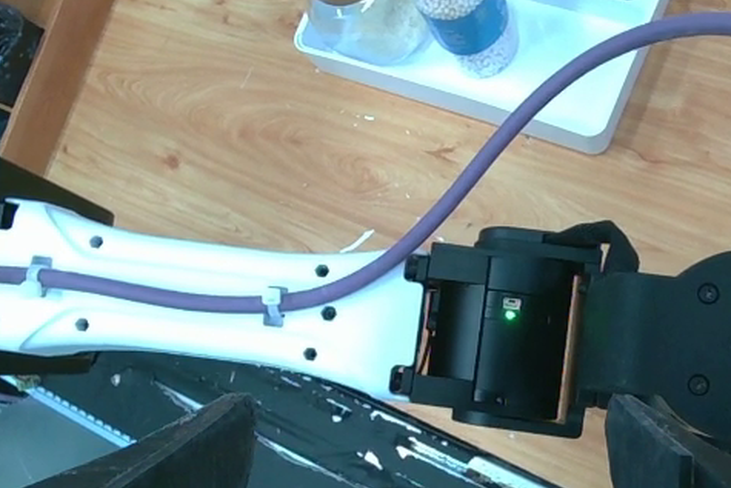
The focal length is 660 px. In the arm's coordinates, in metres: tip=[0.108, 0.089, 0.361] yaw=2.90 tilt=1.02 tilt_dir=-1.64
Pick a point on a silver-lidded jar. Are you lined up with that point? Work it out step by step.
Silver-lidded jar: at (367, 20)
Spot straight below the gripper: (578, 410)
Error right in the picture ≈ -0.140 m
Error up in the picture ≈ 0.284 m
Picture right, in the arm's axes = (cos(yaw), sin(yaw)) = (cos(2.90), sin(2.90)) = (-0.971, 0.239)
Picture up, in the arm's axes = (-sin(yaw), cos(yaw)) = (-0.239, -0.971)
Move = error right × picture right + error up × picture up = -0.140 × (-0.971, 0.239) + 0.284 × (-0.239, -0.971) = (0.068, -0.309) m
Target = tip + move = (0.108, 0.089) + (0.068, -0.309) = (0.176, -0.220) m
Length of the move = √(0.068² + (-0.309)²) = 0.316 m
Lined up (within 0.02 m)? 0.316 ≥ 0.02, so no
